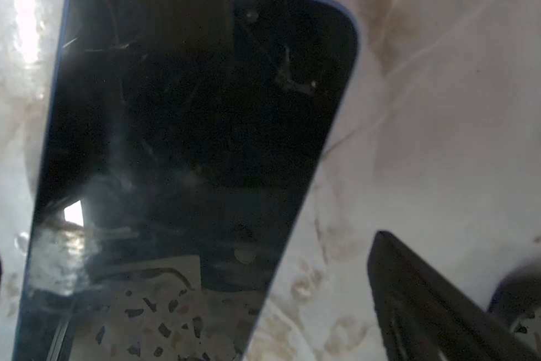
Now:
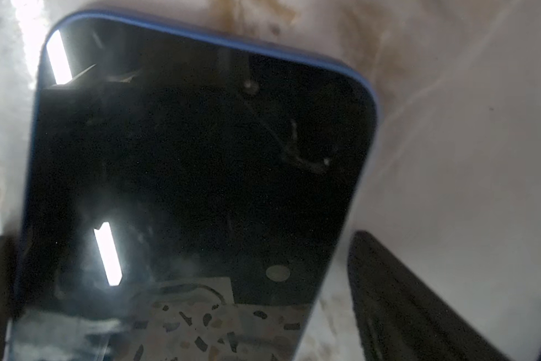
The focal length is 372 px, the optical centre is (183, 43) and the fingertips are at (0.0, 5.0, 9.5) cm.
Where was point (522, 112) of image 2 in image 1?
[502, 76]
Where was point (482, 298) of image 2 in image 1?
[449, 240]
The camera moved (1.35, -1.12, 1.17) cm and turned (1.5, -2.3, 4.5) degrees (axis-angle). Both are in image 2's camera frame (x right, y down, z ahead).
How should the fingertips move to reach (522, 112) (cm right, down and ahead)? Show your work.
Same point in image 1: (502, 76)
Lens distortion: small
With the camera's turn undone = (502, 76) rotated by (-1.5, 2.3, -4.5) degrees = (532, 60)
Shift in y = 60 − 112 = -52 px
Pixels from centre = 60 − 43 = 17 px
Depth = (focal length × move down − pixels from centre × move ahead) ÷ shift = (372 × (-1.12) − 17 × 1.17) ÷ (-52) = (-416.64 − 19.89) ÷ (-52) = -436.53 ÷ (-52) = 8.4 cm
Right of the camera ≈ 7.7 cm
Down from the camera ≈ 1.4 cm
From the fingertips = (right, down, depth) − fingertips = (7.7, 1.4, 8.4) − (0.0, 5.0, 9.5) = (7.7, -3.6, -1.1) cm
Between the fingers? no
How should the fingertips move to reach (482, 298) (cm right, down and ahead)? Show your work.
Same point in image 1: (449, 240)
Lens distortion: small
With the camera's turn undone = (449, 240) rotated by (-1.5, 2.3, -4.5) degrees = (492, 236)
Shift in y = 236 − 298 = -62 px
Pixels from centre = 236 − 43 = 193 px
Depth = (focal length × move down − pixels from centre × move ahead) ÷ shift = (372 × (-1.12) − 193 × 1.17) ÷ (-62) = (-416.64 − 225.81) ÷ (-62) = -642.45 ÷ (-62) = 10.4 cm
Right of the camera ≈ 8.4 cm
Down from the camera ≈ 6.7 cm
From the fingertips = (right, down, depth) − fingertips = (8.4, 6.7, 10.4) − (0.0, 5.0, 9.5) = (8.4, 1.7, 0.9) cm
Between the fingers? no
